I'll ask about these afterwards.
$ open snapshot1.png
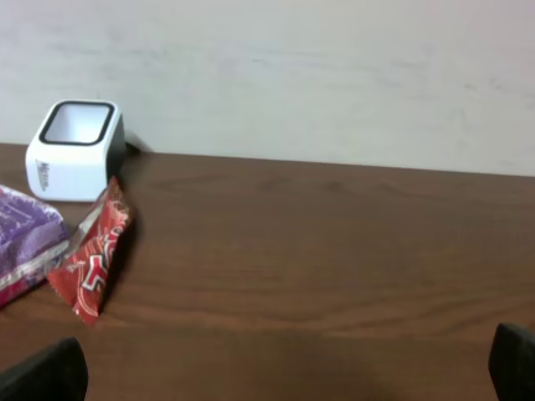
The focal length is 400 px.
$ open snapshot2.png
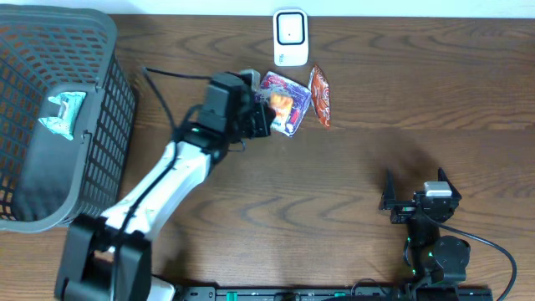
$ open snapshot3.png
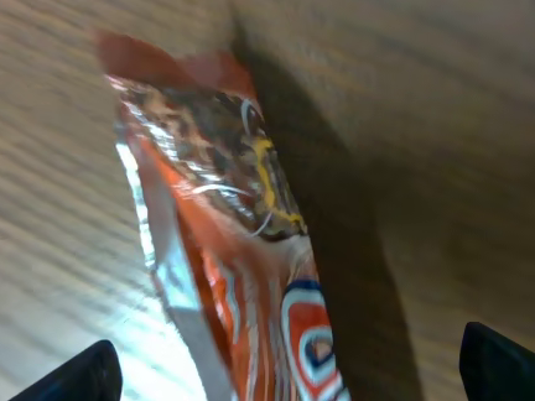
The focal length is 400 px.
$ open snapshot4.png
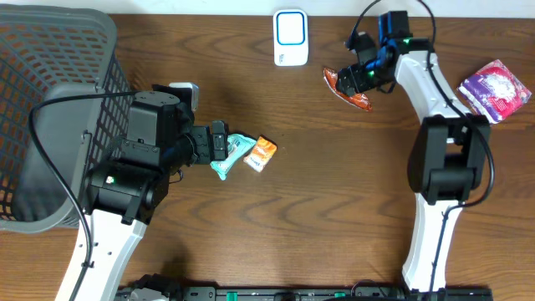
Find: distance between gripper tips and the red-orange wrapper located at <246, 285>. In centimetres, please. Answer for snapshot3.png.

2.4 centimeters

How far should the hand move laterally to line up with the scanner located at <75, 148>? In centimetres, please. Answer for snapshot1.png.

Left by 23.0 centimeters

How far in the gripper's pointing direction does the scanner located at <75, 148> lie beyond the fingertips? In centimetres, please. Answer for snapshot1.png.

36.7 centimeters

